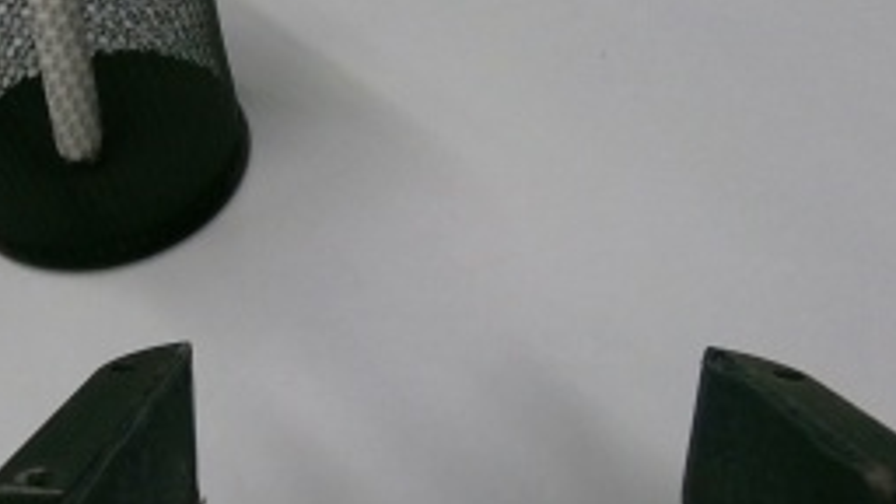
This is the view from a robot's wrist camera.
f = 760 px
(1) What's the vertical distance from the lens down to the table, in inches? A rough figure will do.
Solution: about 6 in
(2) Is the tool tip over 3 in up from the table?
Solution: no
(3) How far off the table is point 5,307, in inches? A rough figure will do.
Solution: about 0 in
